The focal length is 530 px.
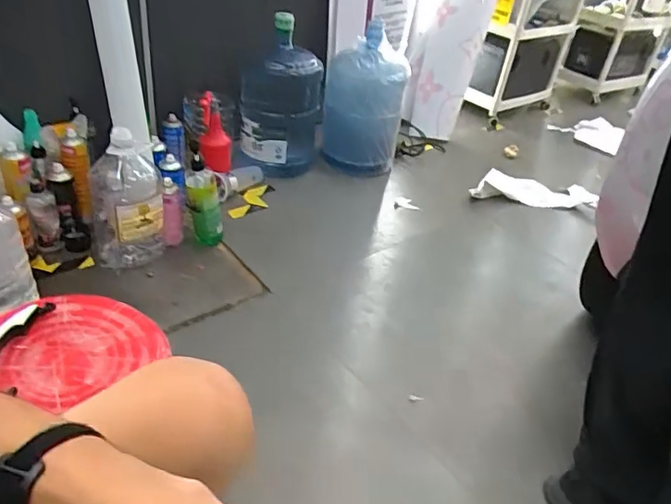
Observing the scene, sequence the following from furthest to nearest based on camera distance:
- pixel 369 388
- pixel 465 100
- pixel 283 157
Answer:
pixel 465 100, pixel 283 157, pixel 369 388

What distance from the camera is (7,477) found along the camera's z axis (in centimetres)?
32.5

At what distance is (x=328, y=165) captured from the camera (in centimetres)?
177.9

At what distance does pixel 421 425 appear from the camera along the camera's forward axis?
106.2 cm

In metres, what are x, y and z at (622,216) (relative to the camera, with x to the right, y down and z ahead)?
(0.562, -0.070, 1.042)

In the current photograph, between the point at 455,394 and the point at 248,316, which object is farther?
the point at 248,316

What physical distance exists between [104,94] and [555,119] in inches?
79.91

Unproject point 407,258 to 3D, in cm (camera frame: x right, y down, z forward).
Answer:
(19.3, 1.6, 142.0)

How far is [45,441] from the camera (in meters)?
0.34

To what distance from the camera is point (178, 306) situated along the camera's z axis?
120.2 centimetres

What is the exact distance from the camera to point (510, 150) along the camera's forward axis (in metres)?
2.07

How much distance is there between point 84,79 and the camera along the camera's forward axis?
1.37m

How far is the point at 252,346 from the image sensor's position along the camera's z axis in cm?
117.8

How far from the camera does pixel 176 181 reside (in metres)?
1.38

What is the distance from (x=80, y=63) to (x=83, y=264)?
509mm

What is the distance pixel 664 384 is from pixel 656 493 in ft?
0.55

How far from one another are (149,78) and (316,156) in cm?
56.2

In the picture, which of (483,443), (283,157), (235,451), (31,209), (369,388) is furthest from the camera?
(283,157)

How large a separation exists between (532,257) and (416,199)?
41.9cm

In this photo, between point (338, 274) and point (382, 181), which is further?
point (382, 181)

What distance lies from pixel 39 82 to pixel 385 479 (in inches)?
51.81

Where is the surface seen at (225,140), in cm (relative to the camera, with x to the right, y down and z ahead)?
(-33.8, -34.3, 163.3)
